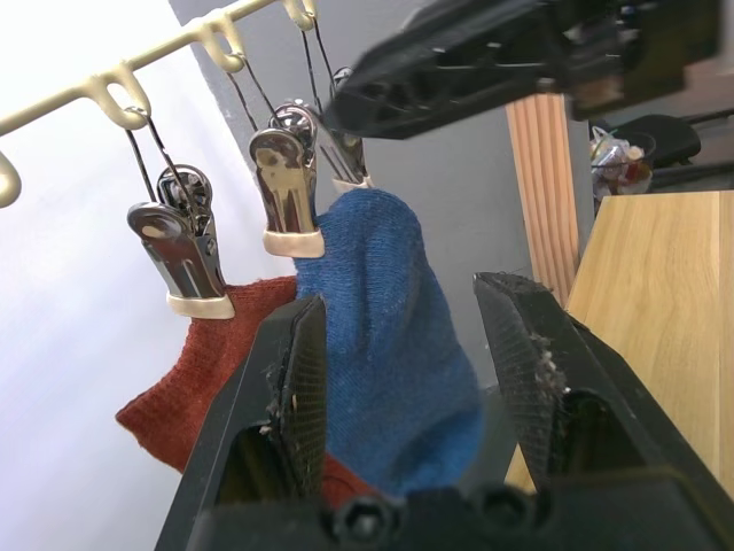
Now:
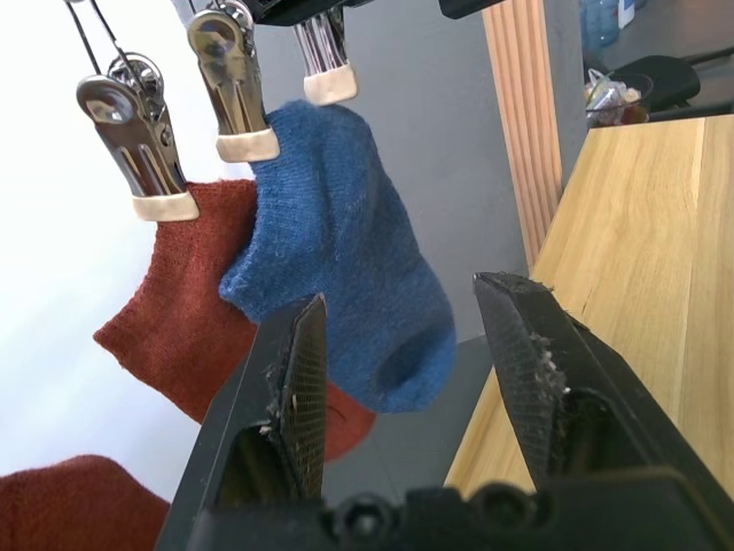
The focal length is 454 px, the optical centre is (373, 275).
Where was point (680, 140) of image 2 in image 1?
[696, 213]
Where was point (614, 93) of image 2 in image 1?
[617, 150]
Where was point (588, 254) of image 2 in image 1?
[611, 330]
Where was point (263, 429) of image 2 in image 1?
on the gripper
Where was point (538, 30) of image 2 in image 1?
[557, 108]
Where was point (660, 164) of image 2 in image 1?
[677, 237]
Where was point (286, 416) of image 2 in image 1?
on the gripper
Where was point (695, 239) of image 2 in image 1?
[720, 319]
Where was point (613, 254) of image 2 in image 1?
[636, 331]
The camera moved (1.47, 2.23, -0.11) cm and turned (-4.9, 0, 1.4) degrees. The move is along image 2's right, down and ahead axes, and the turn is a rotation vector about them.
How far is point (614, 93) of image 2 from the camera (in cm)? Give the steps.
Same point in image 1: (617, 150)
Lens distortion: small
Corrected for the turn = (617, 150) rotated by (4.9, 0, -1.4) degrees = (620, 101)
Disparity in y = 101 - 93 = 8 px, too small to triangulate
Depth ~ 105.4 cm
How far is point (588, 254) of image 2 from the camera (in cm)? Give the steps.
Same point in image 1: (611, 330)
Lens distortion: small
Corrected for the turn = (611, 330) rotated by (4.9, 0, -1.4) degrees = (610, 285)
Disparity in y = 285 - 254 = 31 px
Pixels from centre = 285 - 275 = 10 px
Depth = (focal length * move down - pixels from centre * move ahead) / disparity = (454 * 2.23 - 10 * (-0.11)) / 31 = (1012.42 - (-1.1)) / 31 = 1013.52 / 31 = 32.7 cm
